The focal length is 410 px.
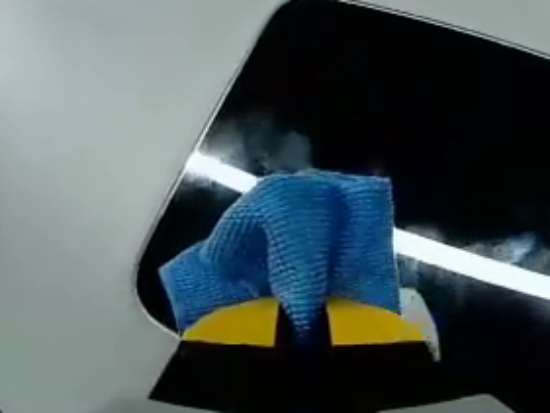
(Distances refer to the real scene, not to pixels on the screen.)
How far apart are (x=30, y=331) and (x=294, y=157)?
0.15 meters

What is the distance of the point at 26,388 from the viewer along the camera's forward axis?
162 millimetres

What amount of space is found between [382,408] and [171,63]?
178 millimetres

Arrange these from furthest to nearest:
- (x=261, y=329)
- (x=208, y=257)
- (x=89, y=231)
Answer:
1. (x=89, y=231)
2. (x=208, y=257)
3. (x=261, y=329)

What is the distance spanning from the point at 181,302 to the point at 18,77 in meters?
0.20

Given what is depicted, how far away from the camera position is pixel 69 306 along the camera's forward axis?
169 millimetres

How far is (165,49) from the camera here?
0.20m

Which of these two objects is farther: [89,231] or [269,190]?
[89,231]

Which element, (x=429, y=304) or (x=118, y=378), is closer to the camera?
(x=429, y=304)

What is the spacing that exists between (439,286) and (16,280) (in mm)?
192

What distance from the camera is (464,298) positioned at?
0.13 metres

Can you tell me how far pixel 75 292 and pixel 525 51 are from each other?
0.743 feet

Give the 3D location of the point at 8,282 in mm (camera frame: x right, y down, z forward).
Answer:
(-136, 47, 180)

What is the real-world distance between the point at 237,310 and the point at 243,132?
0.275 feet

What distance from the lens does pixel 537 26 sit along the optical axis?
0.501 feet

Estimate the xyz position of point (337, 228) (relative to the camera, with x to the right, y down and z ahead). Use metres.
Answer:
(0.018, 0.006, 0.117)

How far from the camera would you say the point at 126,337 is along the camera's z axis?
0.16 metres

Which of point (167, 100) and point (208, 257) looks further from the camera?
point (167, 100)

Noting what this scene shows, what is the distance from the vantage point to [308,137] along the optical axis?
16.0 centimetres

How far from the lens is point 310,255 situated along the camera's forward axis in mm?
111

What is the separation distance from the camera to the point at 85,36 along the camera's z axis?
0.21 metres

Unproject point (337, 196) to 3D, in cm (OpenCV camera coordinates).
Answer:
(1.8, -0.3, 11.9)

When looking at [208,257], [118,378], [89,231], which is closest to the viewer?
[208,257]
